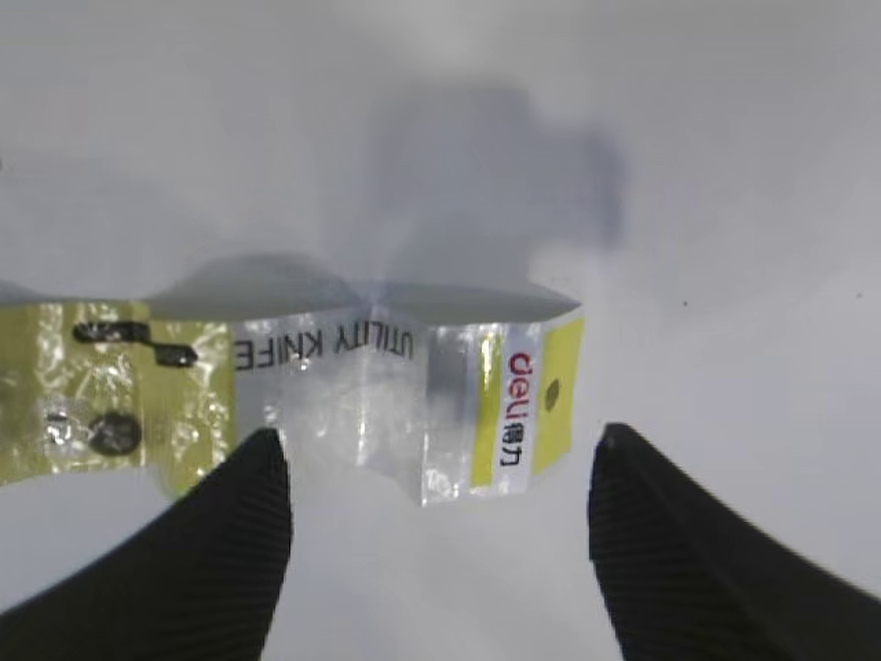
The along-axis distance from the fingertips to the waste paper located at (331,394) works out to 0.03m.
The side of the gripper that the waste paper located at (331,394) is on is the left.
